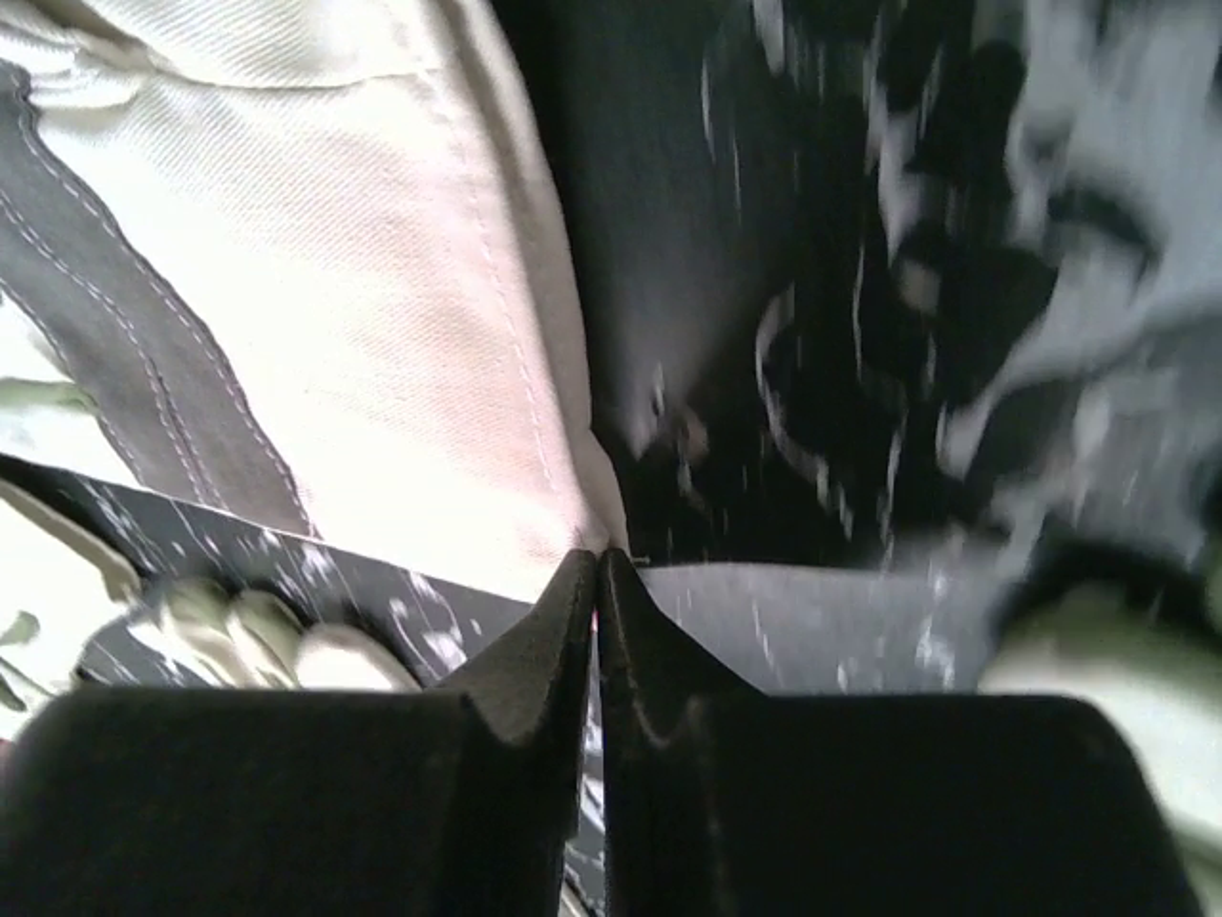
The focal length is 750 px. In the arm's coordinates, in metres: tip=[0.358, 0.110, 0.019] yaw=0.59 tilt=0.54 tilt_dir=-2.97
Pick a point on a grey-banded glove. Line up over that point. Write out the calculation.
Grey-banded glove: pixel (382, 287)
Spot straight below the gripper: (606, 556)
Gap right in the image ≈ -0.043 m
Gap up in the image ≈ 0.051 m
Image right, in the arm's axes = (cos(yaw), sin(yaw)) = (cos(0.59), sin(0.59)) = (0.831, 0.556)
Image up, in the arm's axes = (-sin(yaw), cos(yaw)) = (-0.556, 0.831)
Move = gap right × image right + gap up × image up = -0.043 × (0.831, 0.556) + 0.051 × (-0.556, 0.831) = (-0.064, 0.018) m
Goal = tip + move = (0.358, 0.110) + (-0.064, 0.018) = (0.294, 0.128) m
Length of the move = √((-0.064)² + 0.018²) = 0.066 m
Lined up before moving (within 0.02 m)? 0.066 ≥ 0.02, so no
